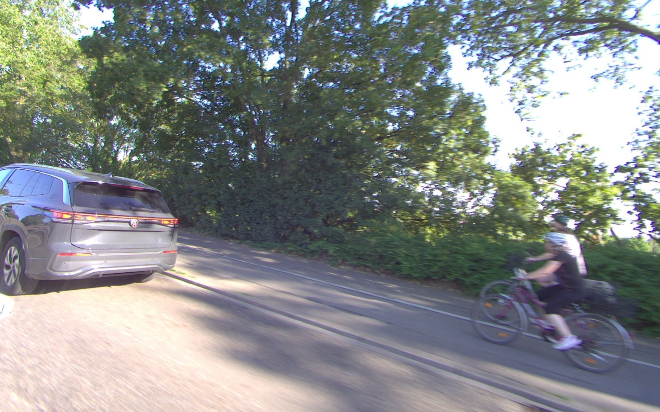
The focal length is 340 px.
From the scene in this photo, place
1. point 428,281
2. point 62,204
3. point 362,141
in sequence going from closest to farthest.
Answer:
point 62,204, point 428,281, point 362,141

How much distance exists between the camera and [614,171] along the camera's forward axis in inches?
525

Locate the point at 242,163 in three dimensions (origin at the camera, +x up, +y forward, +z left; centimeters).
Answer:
(171, 1158, 305)

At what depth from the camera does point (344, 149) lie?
30.5 ft

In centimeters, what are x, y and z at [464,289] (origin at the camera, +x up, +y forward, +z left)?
(-161, 760, -299)

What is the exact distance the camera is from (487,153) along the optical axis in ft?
34.2

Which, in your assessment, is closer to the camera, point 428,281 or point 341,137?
point 428,281

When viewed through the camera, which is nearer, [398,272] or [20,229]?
[20,229]

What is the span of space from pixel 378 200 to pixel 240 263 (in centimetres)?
388

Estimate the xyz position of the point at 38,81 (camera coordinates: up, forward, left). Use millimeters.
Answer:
(8094, 21271, 18369)

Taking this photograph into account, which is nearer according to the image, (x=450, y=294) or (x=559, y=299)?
(x=559, y=299)

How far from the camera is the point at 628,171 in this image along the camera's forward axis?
13.0 meters

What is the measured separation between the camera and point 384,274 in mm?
8600

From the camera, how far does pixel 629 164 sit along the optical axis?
43.8 ft

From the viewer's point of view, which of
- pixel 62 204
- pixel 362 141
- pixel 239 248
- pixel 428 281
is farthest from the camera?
pixel 239 248

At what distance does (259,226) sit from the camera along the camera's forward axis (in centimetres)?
1091

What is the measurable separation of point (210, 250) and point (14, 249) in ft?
18.2

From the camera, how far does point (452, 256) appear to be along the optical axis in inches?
314

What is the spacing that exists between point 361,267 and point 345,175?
2.50 m

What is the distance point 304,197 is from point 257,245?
2210 mm

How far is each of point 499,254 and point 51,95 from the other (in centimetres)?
2701

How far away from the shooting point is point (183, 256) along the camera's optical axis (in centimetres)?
453

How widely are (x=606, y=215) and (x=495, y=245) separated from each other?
593 cm
